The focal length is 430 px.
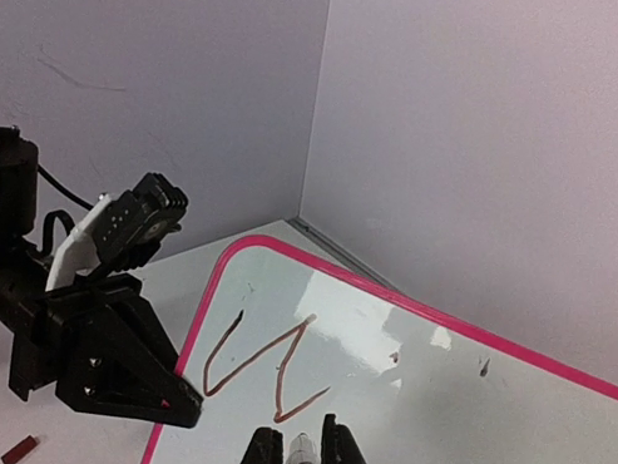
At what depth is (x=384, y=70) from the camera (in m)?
0.578

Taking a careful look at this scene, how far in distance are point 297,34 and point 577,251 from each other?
48.9 centimetres

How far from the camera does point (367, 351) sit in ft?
0.640

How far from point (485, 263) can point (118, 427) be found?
0.477 metres

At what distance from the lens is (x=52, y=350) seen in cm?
19.9

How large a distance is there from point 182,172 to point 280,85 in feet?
0.653

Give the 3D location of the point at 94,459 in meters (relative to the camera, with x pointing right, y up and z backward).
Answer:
(-0.202, -0.217, -0.337)

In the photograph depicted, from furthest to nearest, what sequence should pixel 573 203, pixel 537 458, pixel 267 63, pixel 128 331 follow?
pixel 267 63 → pixel 573 203 → pixel 128 331 → pixel 537 458

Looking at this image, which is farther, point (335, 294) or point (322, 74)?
point (322, 74)

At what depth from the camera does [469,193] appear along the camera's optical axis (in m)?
0.530

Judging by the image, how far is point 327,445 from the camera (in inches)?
3.29

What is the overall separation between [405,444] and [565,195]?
0.377 meters

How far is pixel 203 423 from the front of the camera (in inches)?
8.53

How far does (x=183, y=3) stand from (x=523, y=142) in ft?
1.450

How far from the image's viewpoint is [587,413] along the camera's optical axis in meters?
0.154

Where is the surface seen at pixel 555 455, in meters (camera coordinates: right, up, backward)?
(0.112, -0.101, -0.156)

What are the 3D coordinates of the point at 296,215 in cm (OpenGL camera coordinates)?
(-2.3, 3.1, -80.4)

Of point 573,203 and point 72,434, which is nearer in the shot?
point 72,434

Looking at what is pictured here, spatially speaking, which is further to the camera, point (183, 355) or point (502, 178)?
point (502, 178)

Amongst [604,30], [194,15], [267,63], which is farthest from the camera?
[267,63]

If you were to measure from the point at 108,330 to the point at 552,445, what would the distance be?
22.9 cm

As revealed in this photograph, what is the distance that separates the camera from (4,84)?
37.2 centimetres

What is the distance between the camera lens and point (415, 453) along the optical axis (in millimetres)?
179
